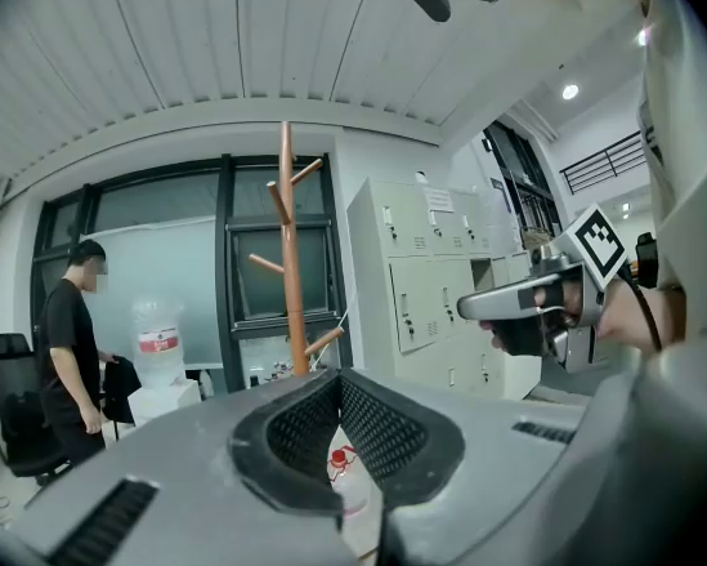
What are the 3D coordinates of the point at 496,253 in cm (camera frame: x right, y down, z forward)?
(107.0, -20.9, 128.9)

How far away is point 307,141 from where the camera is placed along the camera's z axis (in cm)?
144.5

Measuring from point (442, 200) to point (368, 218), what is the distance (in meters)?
0.509

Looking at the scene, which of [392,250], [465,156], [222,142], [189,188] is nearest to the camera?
[392,250]

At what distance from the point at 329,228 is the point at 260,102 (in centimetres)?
126.9

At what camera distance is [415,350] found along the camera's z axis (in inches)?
37.12

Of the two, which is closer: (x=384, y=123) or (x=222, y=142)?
(x=222, y=142)

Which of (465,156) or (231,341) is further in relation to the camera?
(465,156)

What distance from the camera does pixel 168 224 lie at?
1.218 metres

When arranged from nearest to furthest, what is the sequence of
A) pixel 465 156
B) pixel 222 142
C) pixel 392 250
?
pixel 392 250, pixel 222 142, pixel 465 156

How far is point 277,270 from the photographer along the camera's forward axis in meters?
0.395

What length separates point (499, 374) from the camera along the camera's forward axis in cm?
115.3

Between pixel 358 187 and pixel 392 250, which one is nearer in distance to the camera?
pixel 392 250

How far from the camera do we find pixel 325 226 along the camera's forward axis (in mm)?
1605

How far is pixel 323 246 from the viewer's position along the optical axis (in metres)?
1.713

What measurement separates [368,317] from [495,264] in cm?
95.7

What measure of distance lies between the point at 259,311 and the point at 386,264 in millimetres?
1205

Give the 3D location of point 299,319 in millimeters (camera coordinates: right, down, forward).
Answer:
(-110, 75, 385)

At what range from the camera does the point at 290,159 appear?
1.357ft

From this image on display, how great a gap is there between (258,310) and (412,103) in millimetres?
2445

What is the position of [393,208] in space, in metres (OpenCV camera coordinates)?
(0.216, -0.394, 0.986)

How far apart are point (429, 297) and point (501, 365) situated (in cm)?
84.8

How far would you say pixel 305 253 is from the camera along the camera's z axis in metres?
1.664
